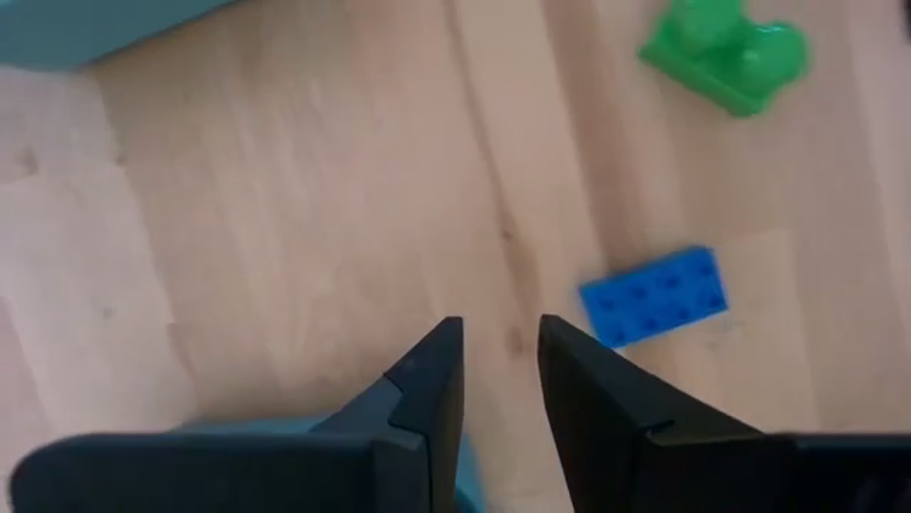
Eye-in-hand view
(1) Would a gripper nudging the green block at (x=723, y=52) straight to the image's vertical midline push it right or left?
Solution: left
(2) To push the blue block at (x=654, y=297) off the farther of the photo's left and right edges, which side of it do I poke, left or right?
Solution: right
